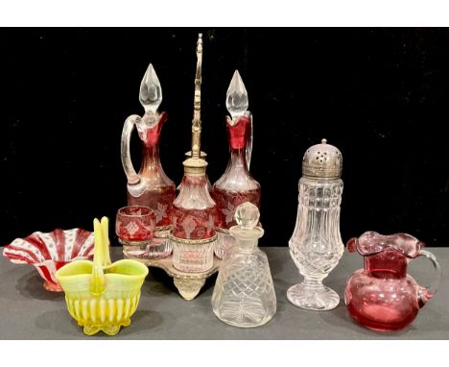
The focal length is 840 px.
measured depth of the silver plated pierced lid - 86.5 centimeters
front-most of the surface at (178, 90), the small cranberry glass cup at pixel (139, 232) - the small cranberry glass cup at pixel (139, 232)
camera-to-clear pointed glass stopper at pixel (236, 97) distance - 93.4 centimeters
camera depth of the yellow opalescent glass - 80.7 centimeters
range to the surface at (390, 92) - 105.1 centimeters
